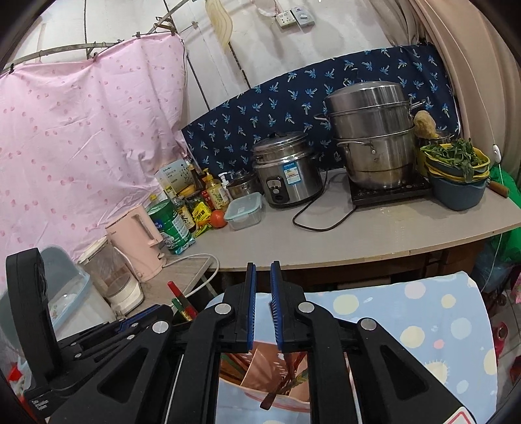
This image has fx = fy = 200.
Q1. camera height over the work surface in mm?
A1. It's 332mm up.

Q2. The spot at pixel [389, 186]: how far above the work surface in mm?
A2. Its height is 57mm.

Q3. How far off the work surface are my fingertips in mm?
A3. The drop is 246mm.

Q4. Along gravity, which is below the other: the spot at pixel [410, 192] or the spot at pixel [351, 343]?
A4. The spot at pixel [410, 192] is lower.

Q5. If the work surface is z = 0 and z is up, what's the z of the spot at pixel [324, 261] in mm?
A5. Its height is 0mm.

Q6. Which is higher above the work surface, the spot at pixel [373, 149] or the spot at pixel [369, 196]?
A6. The spot at pixel [373, 149] is higher.

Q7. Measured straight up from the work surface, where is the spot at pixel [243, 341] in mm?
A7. It's 269mm up.

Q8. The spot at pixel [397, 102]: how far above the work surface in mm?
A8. It's 303mm up.

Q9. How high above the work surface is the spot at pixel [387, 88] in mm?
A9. Its height is 346mm.

